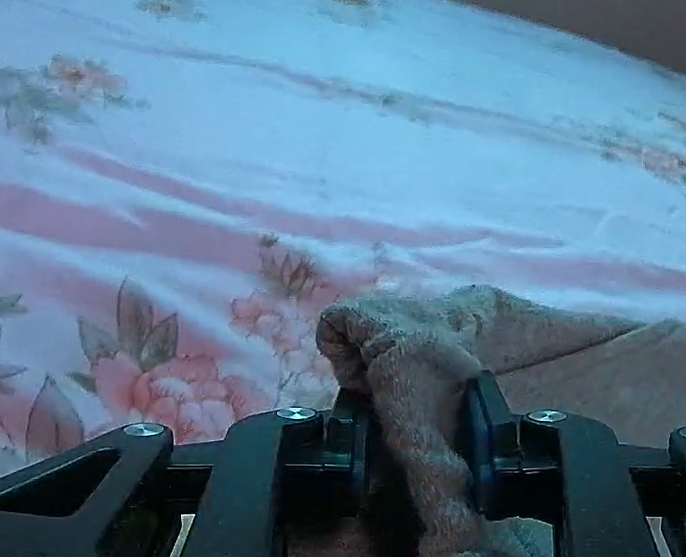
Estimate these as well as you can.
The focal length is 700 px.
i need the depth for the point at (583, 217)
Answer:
401mm
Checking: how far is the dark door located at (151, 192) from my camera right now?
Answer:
no dark door in this image
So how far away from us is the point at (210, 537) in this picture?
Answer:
74mm
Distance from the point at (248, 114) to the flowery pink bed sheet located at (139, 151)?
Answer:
91mm
